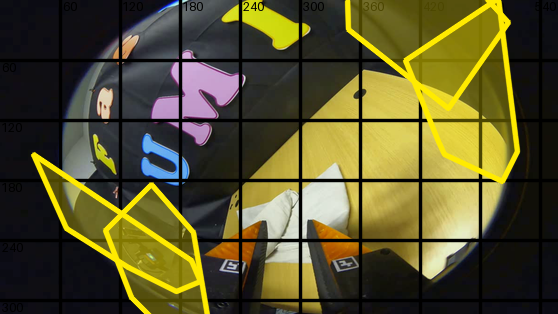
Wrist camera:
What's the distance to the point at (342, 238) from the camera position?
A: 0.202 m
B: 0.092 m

B

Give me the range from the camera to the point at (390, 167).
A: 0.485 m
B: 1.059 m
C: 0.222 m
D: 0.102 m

C

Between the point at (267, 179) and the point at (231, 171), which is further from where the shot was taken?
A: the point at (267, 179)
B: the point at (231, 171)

B

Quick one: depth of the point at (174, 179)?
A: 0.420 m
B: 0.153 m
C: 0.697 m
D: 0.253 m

C

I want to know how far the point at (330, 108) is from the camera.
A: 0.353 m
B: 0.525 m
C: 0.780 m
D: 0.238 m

B

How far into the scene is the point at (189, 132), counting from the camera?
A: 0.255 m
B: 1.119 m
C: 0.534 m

C

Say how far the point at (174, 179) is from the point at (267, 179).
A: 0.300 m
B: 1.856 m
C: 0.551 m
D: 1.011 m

C

